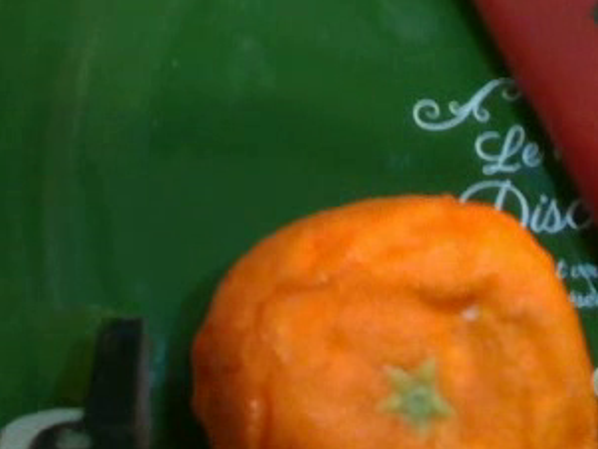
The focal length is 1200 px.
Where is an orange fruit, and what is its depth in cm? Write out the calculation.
Position in the image: (394, 366)
Edge pixels: (194, 388), (588, 358)
Apparent span = √((588 - 194)² + (388 - 358)²) = 395 px
Actual span ≈ 5.9 cm
Depth = focal length × actual span / apparent span = 1200 × 5.9 / 395 = 17.9 cm
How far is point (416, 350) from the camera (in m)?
0.170
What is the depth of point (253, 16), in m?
0.228
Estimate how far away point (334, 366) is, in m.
0.170
